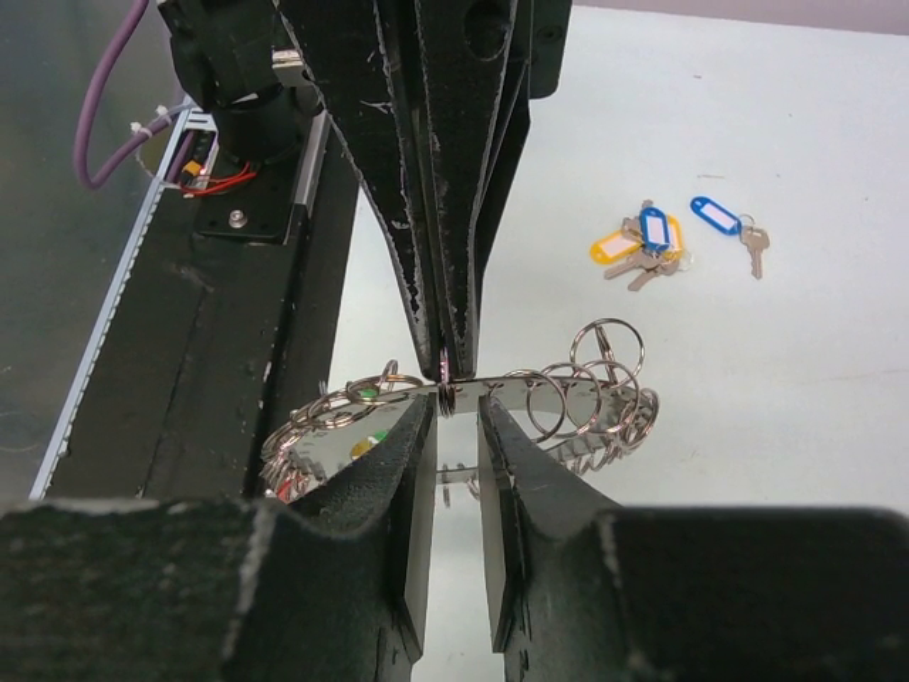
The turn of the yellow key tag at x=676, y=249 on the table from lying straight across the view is 73 degrees.
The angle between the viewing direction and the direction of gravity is 28 degrees.
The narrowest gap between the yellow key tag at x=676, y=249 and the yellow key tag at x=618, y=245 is 2 centimeters.
